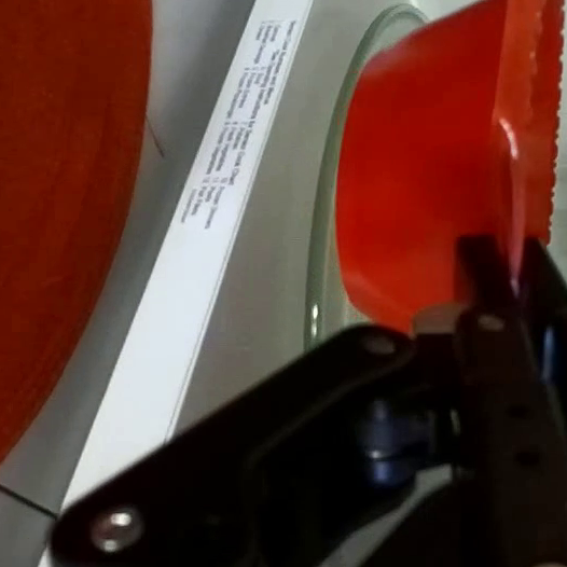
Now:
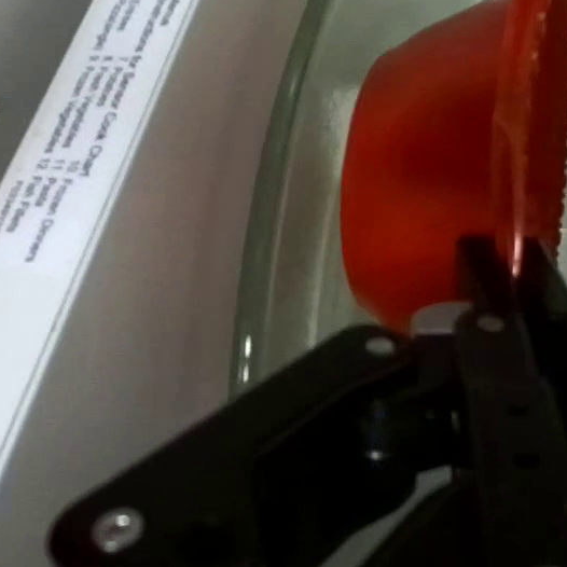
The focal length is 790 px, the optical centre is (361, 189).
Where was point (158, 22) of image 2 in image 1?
[262, 102]
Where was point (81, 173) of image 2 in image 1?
[228, 183]
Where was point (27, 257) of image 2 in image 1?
[205, 226]
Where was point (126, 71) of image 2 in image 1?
[247, 129]
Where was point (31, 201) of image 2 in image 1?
[203, 199]
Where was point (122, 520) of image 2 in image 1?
on the gripper
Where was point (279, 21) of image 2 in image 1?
[322, 99]
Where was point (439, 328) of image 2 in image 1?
on the gripper
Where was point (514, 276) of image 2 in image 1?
on the gripper
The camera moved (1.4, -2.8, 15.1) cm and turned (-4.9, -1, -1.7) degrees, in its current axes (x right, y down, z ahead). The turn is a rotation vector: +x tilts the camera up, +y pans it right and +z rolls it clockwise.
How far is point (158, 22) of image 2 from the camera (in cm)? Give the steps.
In image 1: (262, 102)
Lens distortion: small
Without the rotation = (262, 102) rotated by (4.9, 1, 1.7) degrees = (278, 30)
Disparity in x = 278 - 158 = 120 px
Pixels from centre = 278 - 361 = -83 px
Depth = (focal length × move right - pixels from centre × move ahead) / disparity = (790 × 1.4 - (-83) × 15.1) / 120 = (1106 - (-1253.3)) / 120 = 2359.3 / 120 = 19.7 cm
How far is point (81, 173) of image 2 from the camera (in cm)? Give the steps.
In image 1: (228, 183)
Lens distortion: small
Without the rotation = (228, 183) rotated by (4.9, 1, 1.7) degrees = (243, 112)
Disparity in x = 243 - 81 = 162 px
Pixels from centre = 243 - 361 = -118 px
Depth = (focal length × move right - pixels from centre × move ahead) / disparity = (790 × 1.4 - (-118) × 15.1) / 162 = (1106 - (-1781.8)) / 162 = 2887.8 / 162 = 17.8 cm
